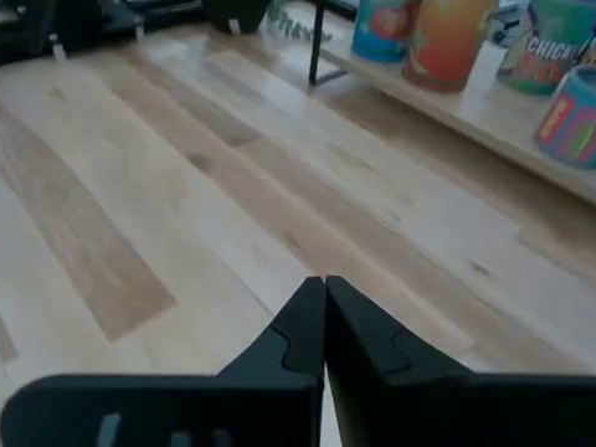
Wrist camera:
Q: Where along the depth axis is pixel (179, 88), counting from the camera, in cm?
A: Maybe 46.0 cm.
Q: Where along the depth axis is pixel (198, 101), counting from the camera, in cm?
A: Maybe 44.5 cm.
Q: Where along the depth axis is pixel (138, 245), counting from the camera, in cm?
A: Maybe 29.3 cm.
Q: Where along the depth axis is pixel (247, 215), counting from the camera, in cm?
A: Maybe 32.8 cm.
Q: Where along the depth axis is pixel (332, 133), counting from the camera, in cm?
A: Maybe 42.7 cm.
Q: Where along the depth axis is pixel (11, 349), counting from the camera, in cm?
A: Maybe 22.7 cm.
